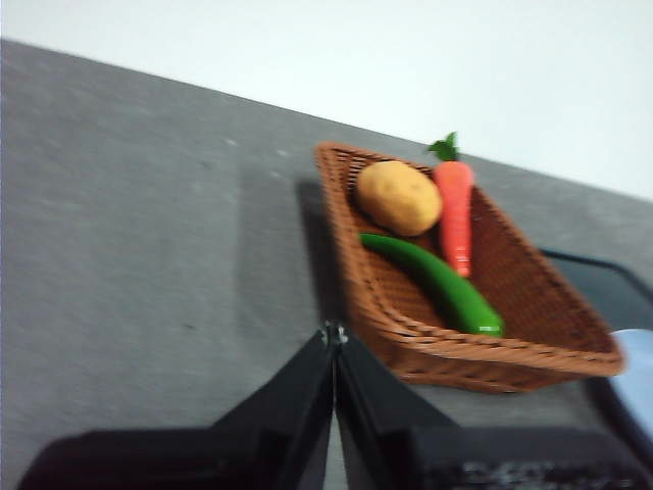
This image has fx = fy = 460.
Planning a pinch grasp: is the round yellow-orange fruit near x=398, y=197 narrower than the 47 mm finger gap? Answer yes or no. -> No
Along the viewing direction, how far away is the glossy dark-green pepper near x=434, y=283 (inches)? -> Depth: 14.5 in.
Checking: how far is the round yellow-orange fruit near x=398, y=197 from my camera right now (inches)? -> Depth: 17.0 in.
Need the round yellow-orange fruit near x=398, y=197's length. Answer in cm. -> It's 9.2 cm long.
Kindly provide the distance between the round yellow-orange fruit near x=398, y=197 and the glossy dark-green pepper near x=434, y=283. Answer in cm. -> Approximately 10.0 cm.
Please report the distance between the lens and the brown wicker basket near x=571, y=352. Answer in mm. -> Maybe 288 mm.
